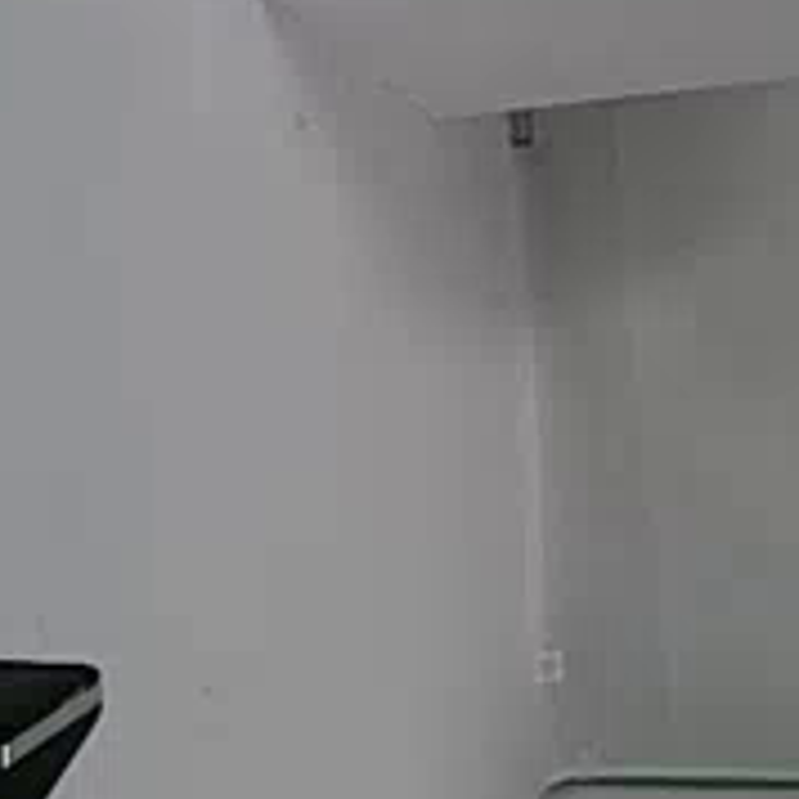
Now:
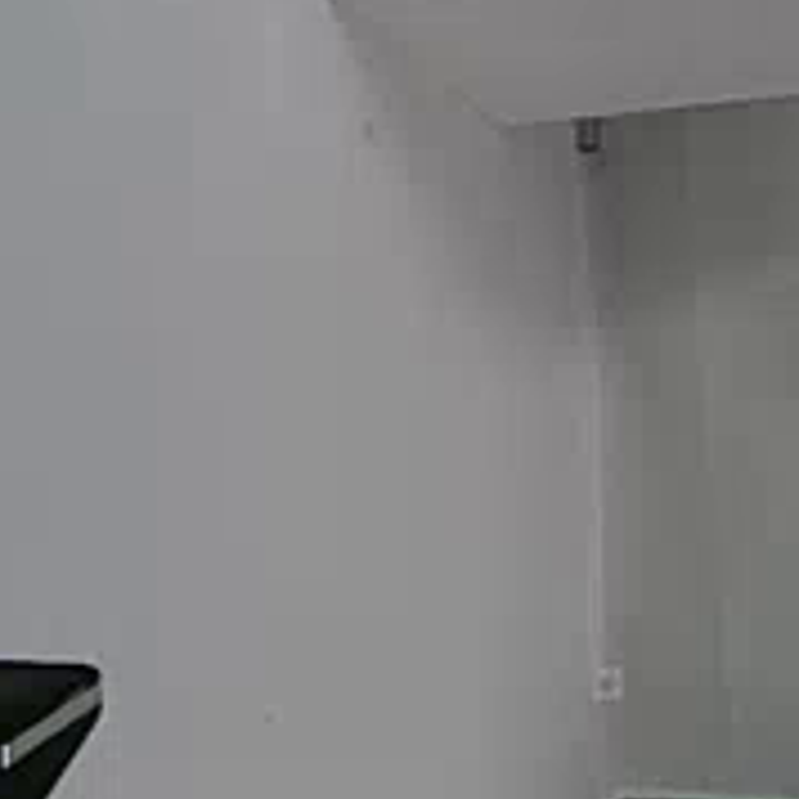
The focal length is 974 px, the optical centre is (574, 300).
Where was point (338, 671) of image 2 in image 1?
[284, 650]
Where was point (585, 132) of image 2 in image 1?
[518, 125]
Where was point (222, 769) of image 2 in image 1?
[170, 742]
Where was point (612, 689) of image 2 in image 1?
[553, 671]
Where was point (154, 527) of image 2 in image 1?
[98, 505]
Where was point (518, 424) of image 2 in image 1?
[457, 413]
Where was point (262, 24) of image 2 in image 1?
[194, 19]
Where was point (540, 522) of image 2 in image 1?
[481, 510]
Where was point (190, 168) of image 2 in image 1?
[126, 157]
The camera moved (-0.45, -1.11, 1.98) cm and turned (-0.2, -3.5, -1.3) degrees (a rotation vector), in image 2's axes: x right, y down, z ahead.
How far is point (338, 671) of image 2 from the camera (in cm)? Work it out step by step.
In image 1: (284, 650)
Lens distortion: small
Corrected for the turn = (284, 650) rotated by (0.2, 3.5, 1.3) degrees = (340, 635)
Parallax in y = 635 − 671 = -36 px
Pixels from centre = 635 − 300 = 335 px
Depth = (focal length × move down − pixels from centre × move ahead) / parallax = (974 × (-1.11) − 335 × 1.98) / (-36) = (-1081.14 − 663.3) / (-36) = -1744.44 / (-36) = 48.5 cm
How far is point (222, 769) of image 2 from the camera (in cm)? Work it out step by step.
In image 1: (170, 742)
Lens distortion: small
Corrected for the turn = (170, 742) rotated by (0.2, 3.5, 1.3) degrees = (229, 719)
Parallax in y = 719 − 769 = -50 px
Pixels from centre = 719 − 300 = 419 px
Depth = (focal length × move down − pixels from centre × move ahead) / parallax = (974 × (-1.11) − 419 × 1.98) / (-50) = (-1081.14 − 829.62) / (-50) = -1910.76 / (-50) = 38.2 cm
